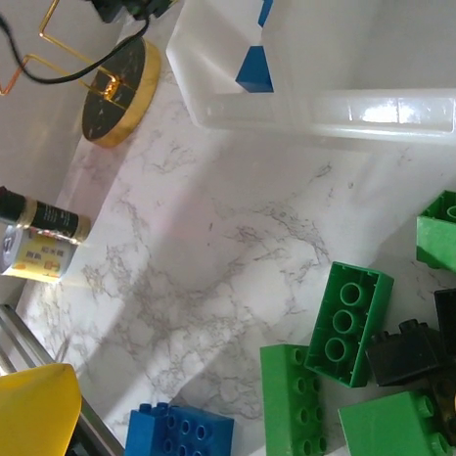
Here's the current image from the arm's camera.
To reach the black brick at x=405, y=353, does the little bottle need to go left or right, judging by the image?

right

quick one: does the long green brick at x=349, y=324 move right or left to get to the little bottle?

left

With the little bottle as the fixed target, is the long green brick at x=349, y=324 moved down or up in the image?

up

In the image, going from the black brick at x=405, y=353 to the little bottle, is the direction up or down?

up

Measured from the camera, is the long green brick at x=349, y=324 farther or closer than the little bottle?

closer

